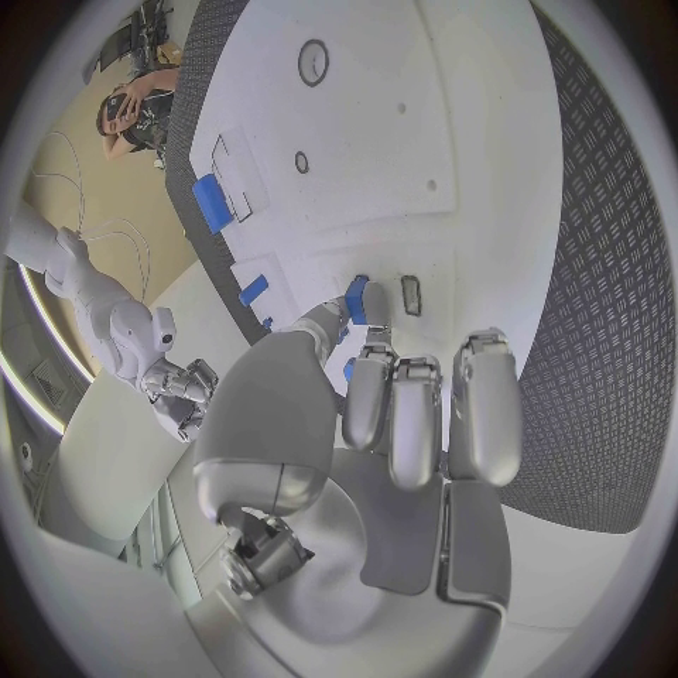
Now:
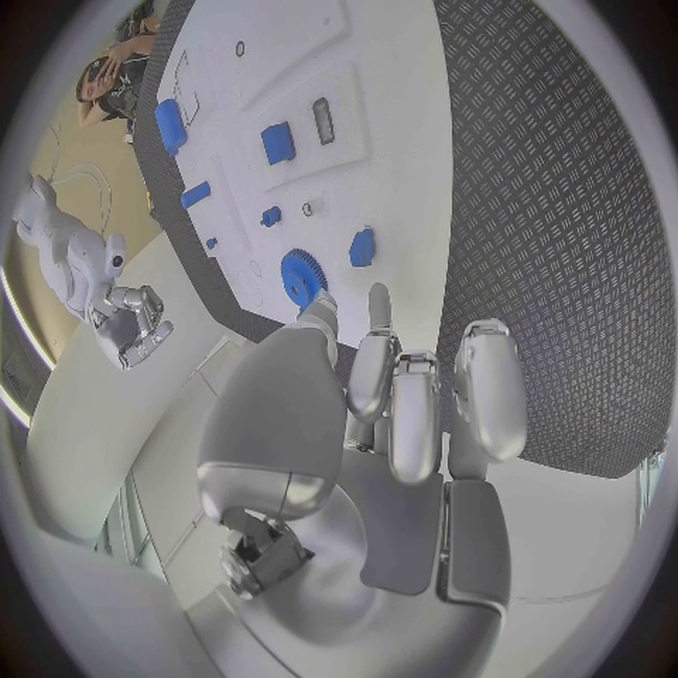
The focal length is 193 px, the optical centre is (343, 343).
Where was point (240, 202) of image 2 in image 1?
[301, 302]
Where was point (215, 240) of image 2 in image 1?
[271, 319]
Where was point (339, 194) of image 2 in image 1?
[416, 345]
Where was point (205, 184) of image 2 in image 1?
[261, 278]
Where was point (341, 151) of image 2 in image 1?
[426, 326]
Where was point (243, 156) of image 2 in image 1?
[307, 270]
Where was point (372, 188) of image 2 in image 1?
[449, 354]
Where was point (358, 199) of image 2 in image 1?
[433, 355]
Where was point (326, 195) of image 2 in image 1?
[402, 340]
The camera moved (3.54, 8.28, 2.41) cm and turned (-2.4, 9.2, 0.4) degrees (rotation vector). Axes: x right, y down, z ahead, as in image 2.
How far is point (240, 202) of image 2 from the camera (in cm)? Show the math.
In image 1: (301, 302)
Lens distortion: too large to triangulate
Depth by eye ≈ 17.9 cm
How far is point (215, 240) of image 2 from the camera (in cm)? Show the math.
In image 1: (271, 319)
Lens distortion: too large to triangulate
Depth by eye ≈ 23.0 cm
